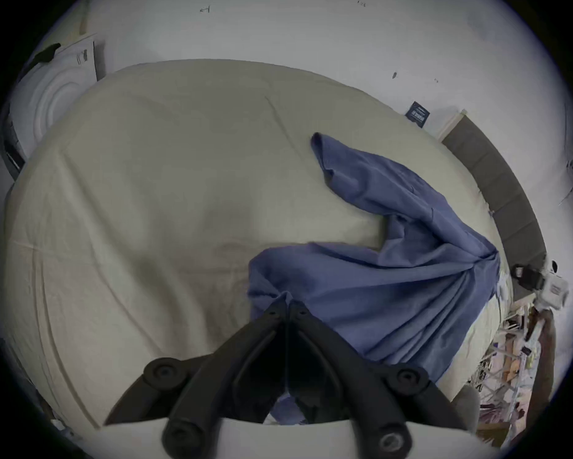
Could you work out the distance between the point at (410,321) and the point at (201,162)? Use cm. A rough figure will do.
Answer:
Best guess: 31 centimeters.
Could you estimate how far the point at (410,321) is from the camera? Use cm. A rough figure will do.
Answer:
Roughly 15 centimeters from the viewpoint.
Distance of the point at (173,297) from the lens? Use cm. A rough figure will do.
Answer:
Roughly 12 centimeters.
